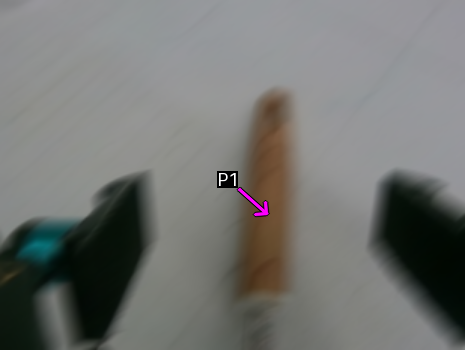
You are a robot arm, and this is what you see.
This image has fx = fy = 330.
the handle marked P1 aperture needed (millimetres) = 20
